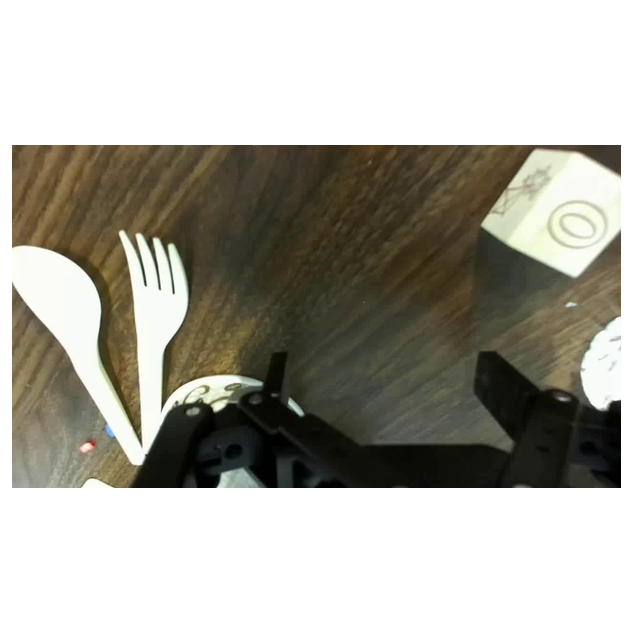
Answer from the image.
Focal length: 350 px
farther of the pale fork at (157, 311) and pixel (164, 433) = the pale fork at (157, 311)
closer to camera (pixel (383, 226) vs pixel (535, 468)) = pixel (535, 468)
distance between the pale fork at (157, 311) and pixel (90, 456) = 138 mm
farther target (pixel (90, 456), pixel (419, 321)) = pixel (90, 456)
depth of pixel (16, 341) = 185 mm
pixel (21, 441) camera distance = 229 mm
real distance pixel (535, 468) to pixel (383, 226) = 98 mm
